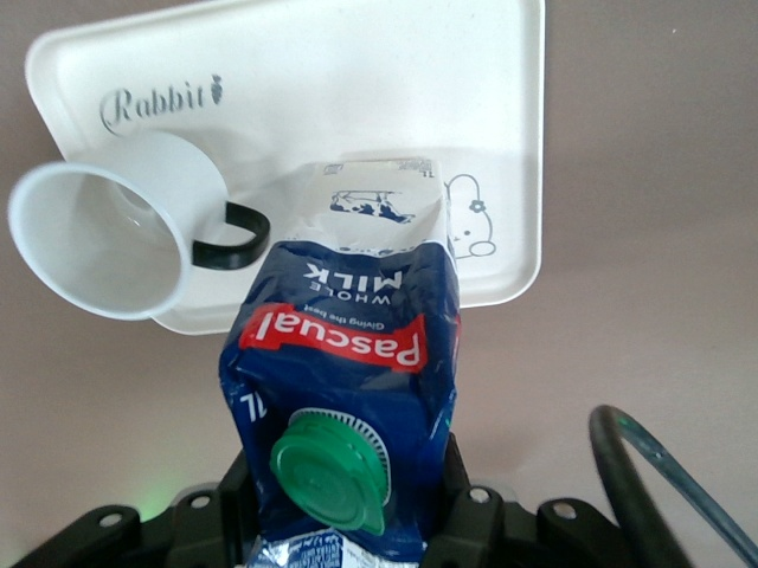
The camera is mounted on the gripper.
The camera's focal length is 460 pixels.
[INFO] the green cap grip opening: 3.3 centimeters
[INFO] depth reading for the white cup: 29.9 centimeters
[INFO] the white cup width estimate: 11.6 centimeters
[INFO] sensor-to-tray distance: 27.3 centimeters
